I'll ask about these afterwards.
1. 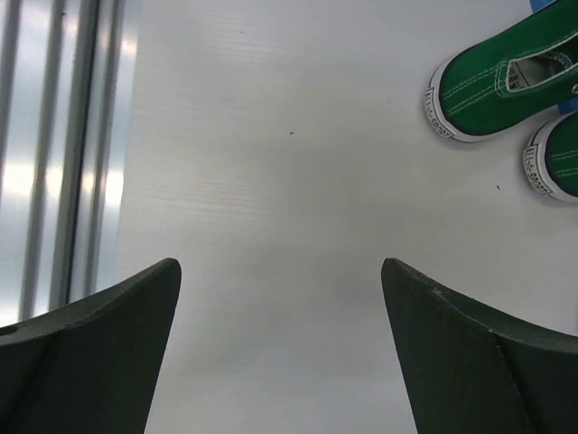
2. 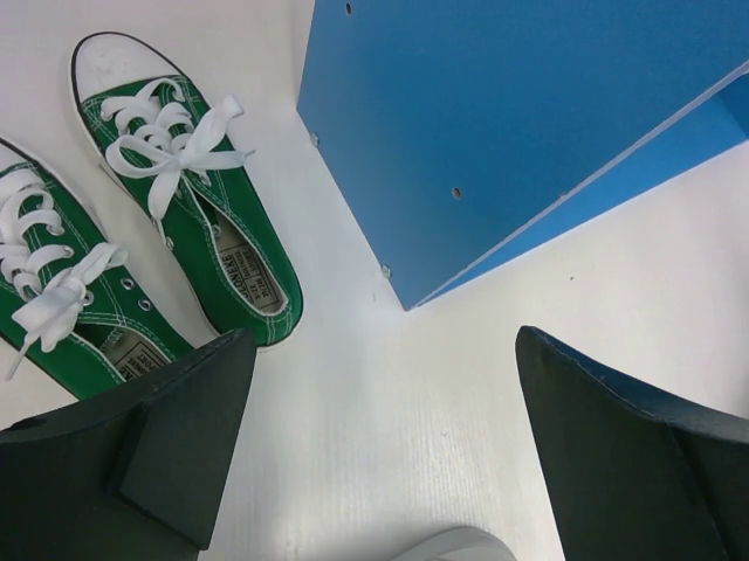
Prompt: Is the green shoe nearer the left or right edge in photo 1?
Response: right

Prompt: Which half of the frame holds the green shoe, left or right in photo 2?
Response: left

